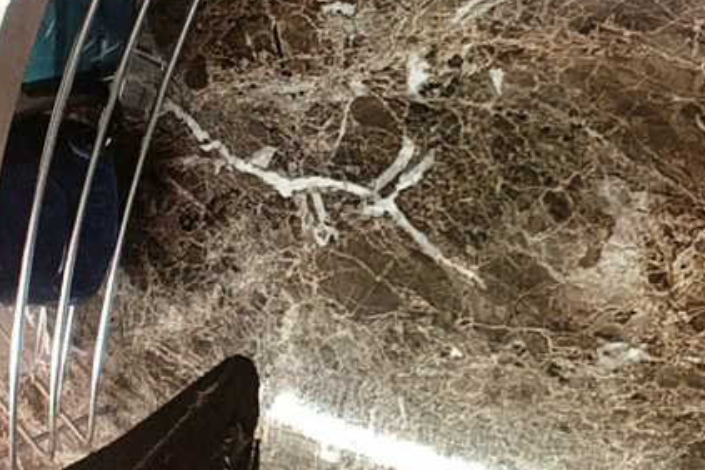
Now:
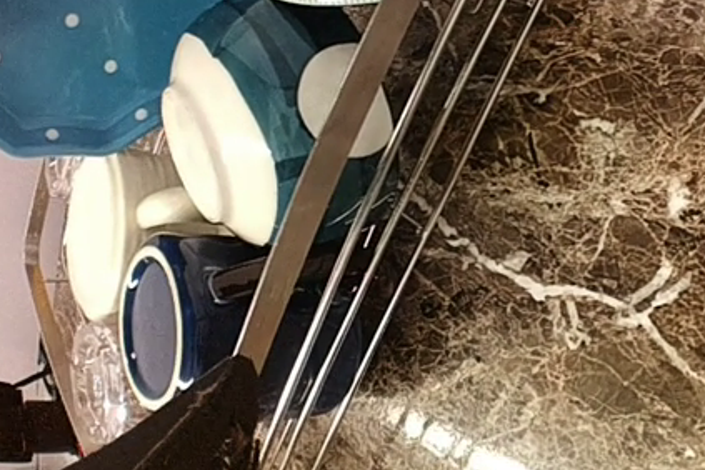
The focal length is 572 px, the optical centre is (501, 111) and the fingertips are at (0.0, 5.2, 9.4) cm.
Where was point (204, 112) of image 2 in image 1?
out of view
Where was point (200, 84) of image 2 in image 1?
out of view
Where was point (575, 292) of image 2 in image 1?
[320, 183]
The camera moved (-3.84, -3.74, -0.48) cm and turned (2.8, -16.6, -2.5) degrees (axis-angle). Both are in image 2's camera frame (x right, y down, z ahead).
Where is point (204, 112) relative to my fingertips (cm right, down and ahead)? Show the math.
Same point in image 1: out of view, so can't triangulate
Depth by eye ≈ 18.0 cm
Right of the camera ≈ -10.3 cm
Down from the camera ≈ 0.0 cm
From the fingertips = (right, down, depth) - fingertips = (-10.3, 0.0, 18.0) - (0.0, 5.2, 9.4) = (-10.3, -5.2, 8.6) cm
Is that point where the fingertips would close? no
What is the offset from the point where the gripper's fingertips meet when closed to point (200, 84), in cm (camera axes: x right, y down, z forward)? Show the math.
Same point in image 1: out of view, so can't triangulate
Depth by eye ≈ 18.3 cm
Right of the camera ≈ -10.6 cm
Down from the camera ≈ -1.0 cm
From the fingertips = (right, down, depth) - fingertips = (-10.6, -1.0, 18.3) - (0.0, 5.2, 9.4) = (-10.6, -6.2, 8.9) cm
Is that point where the fingertips would close? no
